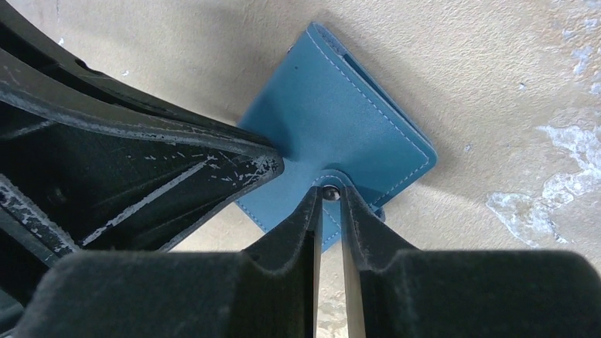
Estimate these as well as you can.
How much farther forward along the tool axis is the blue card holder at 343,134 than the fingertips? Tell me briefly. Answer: About 2.0 centimetres, forward only.
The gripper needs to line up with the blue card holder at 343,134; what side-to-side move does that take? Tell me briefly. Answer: Probably 0.6 centimetres to the right.
